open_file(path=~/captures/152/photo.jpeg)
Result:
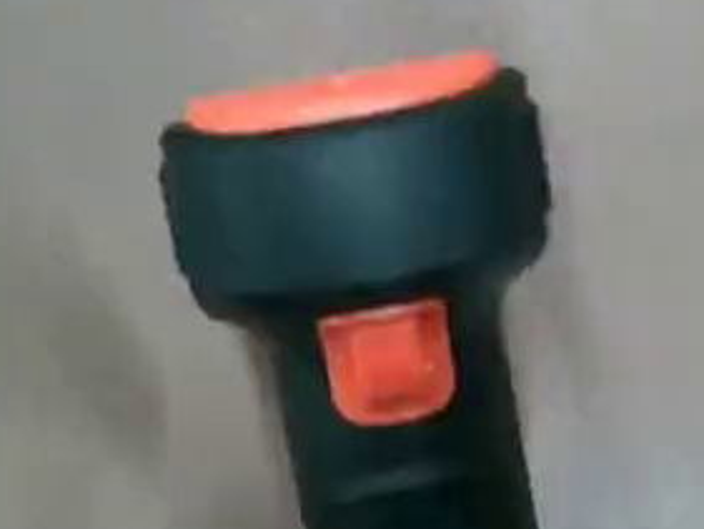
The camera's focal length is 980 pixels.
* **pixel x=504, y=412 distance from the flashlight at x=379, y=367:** 2.1 centimeters
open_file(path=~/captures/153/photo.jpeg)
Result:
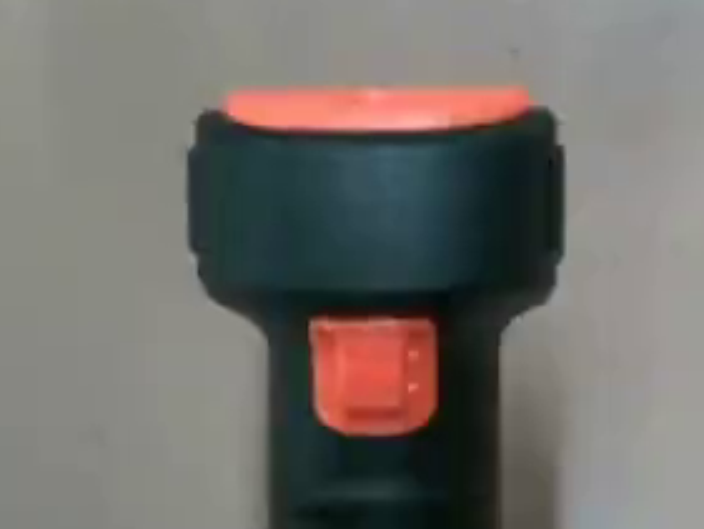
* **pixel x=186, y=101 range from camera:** 21.1 centimeters
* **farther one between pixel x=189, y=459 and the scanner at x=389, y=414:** pixel x=189, y=459
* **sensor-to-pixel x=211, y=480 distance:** 22.3 centimeters
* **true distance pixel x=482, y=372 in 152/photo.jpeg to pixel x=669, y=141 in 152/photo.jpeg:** 7.3 centimeters
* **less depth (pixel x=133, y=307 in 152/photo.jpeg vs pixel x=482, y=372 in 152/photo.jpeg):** pixel x=482, y=372 in 152/photo.jpeg
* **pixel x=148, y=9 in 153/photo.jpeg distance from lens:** 20.9 centimeters
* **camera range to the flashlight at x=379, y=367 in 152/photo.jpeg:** 11.6 centimeters
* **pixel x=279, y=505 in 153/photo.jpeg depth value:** 13.2 centimeters
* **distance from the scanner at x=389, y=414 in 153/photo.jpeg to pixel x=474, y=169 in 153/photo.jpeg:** 3.2 centimeters
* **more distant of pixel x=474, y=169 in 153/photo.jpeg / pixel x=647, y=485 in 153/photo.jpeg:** pixel x=647, y=485 in 153/photo.jpeg
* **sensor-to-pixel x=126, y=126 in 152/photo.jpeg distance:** 17.3 centimeters
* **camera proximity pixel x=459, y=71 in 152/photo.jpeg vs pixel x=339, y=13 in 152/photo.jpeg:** pixel x=459, y=71 in 152/photo.jpeg
